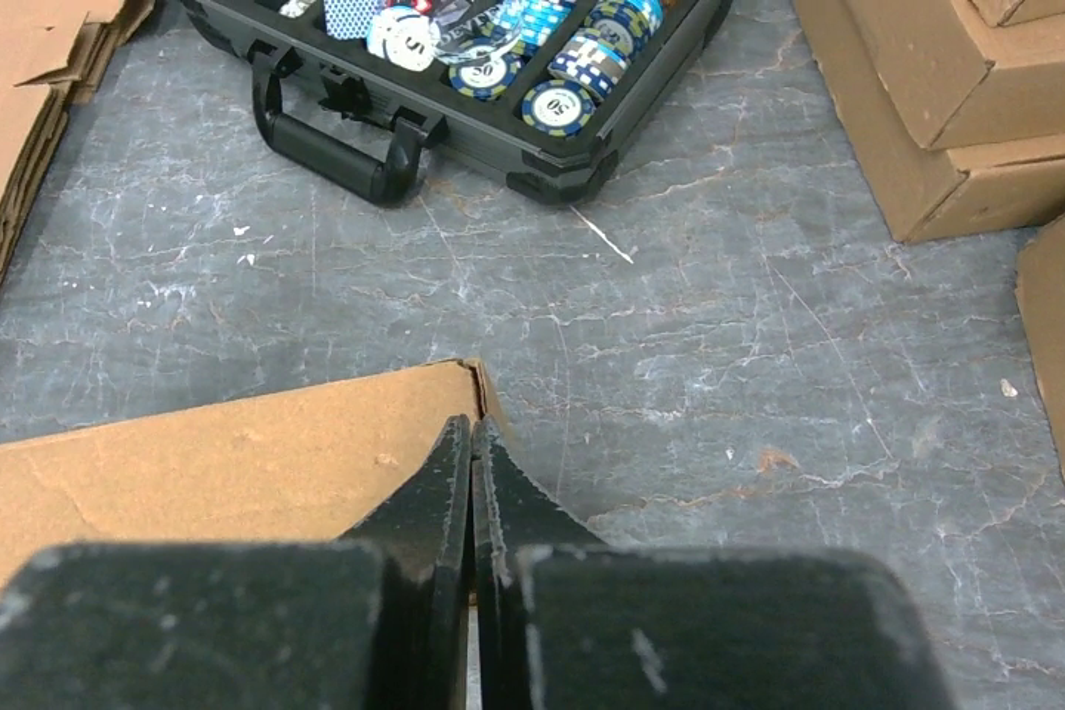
For horizontal centring in the photo, must the box located at (x=990, y=85) travel left or right? -> Left.
In this photo, with respect to the box located at (x=990, y=85), does the chip located at (x=558, y=107) appear left or right? -> Left.
Does the chip located at (x=558, y=107) have a width below 80 mm? True or false? -> True.
Taking the cardboard located at (x=1064, y=284) as the reference point, is the chip located at (x=558, y=107) to the right or to the left in the picture? -> Left.
relative to the cardboard located at (x=1064, y=284), is the chip located at (x=558, y=107) down or up in the photo -> Up.
On screen, relative to the box located at (x=990, y=85), is the cardboard located at (x=1064, y=284) up or down? -> Down.
